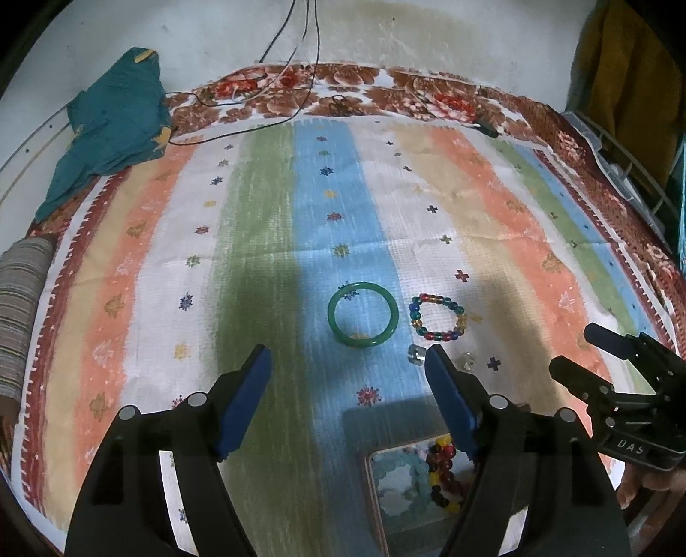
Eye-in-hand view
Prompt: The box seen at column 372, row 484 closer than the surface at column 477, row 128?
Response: yep

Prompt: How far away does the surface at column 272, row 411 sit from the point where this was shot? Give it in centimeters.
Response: 20.9

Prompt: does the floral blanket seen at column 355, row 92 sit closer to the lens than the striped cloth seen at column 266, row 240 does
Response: nope

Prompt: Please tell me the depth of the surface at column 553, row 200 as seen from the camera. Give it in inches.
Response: 18.1

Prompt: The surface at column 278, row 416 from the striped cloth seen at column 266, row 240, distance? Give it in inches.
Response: 8.3

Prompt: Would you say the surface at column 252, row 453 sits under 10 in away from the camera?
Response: yep

